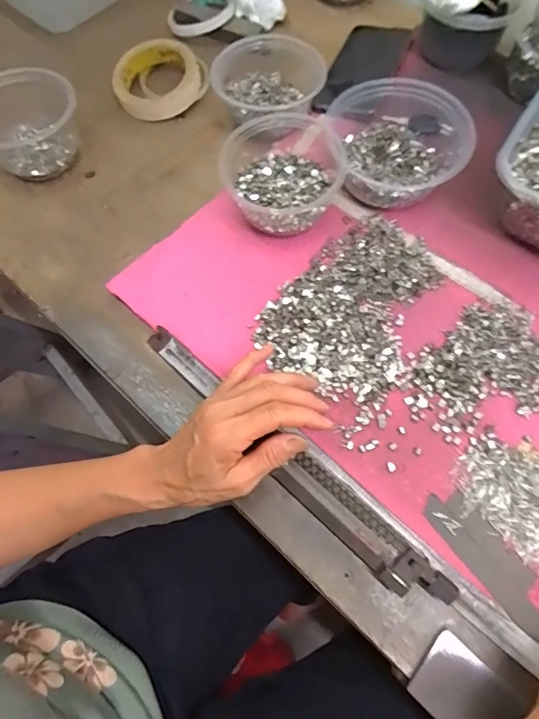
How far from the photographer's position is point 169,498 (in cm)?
33.8

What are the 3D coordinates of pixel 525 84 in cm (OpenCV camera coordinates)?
(27.9, -30.0, 49.3)

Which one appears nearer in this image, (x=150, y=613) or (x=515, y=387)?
(x=515, y=387)

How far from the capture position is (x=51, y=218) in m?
0.474

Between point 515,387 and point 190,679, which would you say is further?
point 190,679

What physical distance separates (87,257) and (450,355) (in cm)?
36.1

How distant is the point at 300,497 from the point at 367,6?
63.8 centimetres

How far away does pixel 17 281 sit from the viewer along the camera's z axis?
1.465 ft

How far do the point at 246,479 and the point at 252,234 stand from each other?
24.2 cm

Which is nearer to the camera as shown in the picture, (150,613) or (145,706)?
(145,706)

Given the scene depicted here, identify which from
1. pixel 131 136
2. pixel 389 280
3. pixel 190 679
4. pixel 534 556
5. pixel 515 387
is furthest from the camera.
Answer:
pixel 131 136

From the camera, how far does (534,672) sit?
0.304m

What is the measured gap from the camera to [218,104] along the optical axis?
52.6cm

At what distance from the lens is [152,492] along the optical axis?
339 mm

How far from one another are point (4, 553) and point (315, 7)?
73.9 centimetres

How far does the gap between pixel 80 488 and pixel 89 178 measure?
1.106 feet

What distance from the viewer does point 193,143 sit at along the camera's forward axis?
0.514 metres

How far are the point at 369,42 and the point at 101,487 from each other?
637mm

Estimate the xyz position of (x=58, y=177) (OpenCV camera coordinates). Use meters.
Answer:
(-0.233, -0.200, 0.497)

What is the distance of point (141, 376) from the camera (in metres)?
0.409

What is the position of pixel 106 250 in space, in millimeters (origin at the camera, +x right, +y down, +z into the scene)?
(-165, -110, 458)

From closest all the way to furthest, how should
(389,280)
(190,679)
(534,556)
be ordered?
1. (534,556)
2. (389,280)
3. (190,679)

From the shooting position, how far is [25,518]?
1.115ft
